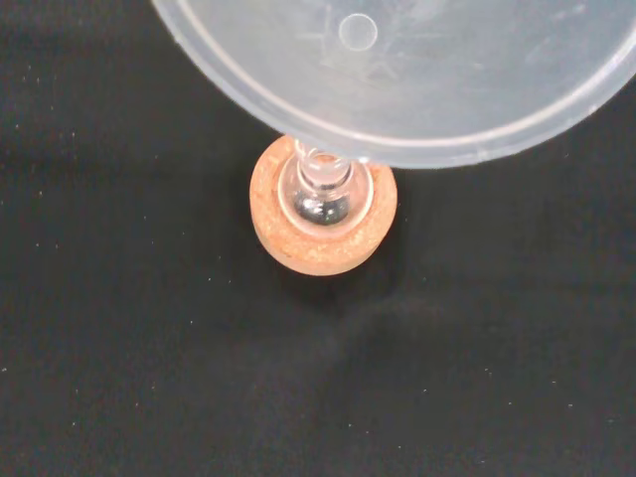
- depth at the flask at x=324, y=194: 29.1 centimetres
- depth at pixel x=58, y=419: 30.5 centimetres
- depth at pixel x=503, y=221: 35.4 centimetres
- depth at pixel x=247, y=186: 34.6 centimetres
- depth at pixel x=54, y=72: 35.5 centimetres
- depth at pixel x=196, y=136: 35.2 centimetres
